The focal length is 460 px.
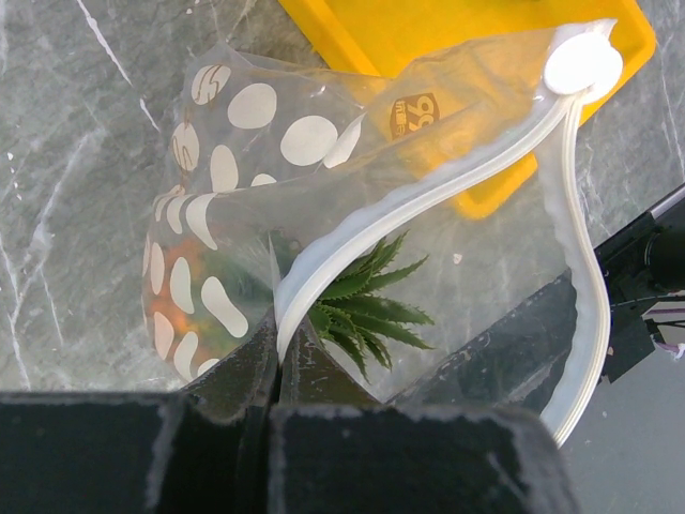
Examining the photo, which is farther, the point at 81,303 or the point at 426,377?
the point at 426,377

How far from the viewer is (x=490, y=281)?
1.447 ft

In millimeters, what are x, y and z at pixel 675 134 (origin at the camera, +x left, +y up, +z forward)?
(-353, 130, 515)

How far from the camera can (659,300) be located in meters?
0.49

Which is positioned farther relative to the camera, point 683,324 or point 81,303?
point 683,324

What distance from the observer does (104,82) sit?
1.095 ft

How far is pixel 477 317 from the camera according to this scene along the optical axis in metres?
0.44

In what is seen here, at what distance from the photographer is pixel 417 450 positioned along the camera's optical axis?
32 mm

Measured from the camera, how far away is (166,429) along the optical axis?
3.2 centimetres

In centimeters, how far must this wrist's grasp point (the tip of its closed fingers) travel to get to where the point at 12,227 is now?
27.9

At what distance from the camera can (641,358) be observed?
494 mm

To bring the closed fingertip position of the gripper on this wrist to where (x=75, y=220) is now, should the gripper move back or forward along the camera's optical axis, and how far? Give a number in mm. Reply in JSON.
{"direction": "forward", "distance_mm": 179}

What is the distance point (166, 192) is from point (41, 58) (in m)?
0.13

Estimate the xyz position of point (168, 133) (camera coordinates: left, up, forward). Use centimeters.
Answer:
(13.5, 9.6, 34.9)

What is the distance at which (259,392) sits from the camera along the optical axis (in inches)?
3.14

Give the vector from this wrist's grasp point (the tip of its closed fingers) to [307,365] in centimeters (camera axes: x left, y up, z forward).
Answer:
(-1.0, -0.4, -5.5)

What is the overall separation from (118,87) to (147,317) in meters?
0.17

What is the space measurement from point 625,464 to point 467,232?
0.30 m

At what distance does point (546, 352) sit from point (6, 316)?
46.5cm

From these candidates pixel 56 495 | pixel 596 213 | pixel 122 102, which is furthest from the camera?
pixel 596 213

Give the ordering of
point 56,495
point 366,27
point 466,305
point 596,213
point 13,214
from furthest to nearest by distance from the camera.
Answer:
point 596,213 → point 466,305 → point 366,27 → point 13,214 → point 56,495

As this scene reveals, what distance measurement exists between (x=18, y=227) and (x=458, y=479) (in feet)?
1.23

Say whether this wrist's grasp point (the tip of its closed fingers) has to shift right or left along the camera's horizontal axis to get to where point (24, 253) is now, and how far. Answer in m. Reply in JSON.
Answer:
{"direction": "left", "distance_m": 0.213}

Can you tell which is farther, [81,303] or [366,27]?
[366,27]

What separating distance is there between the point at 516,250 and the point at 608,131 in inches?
6.43

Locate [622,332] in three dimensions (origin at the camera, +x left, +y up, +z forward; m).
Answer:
(-0.281, -0.076, 0.484)

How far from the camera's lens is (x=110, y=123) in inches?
13.20
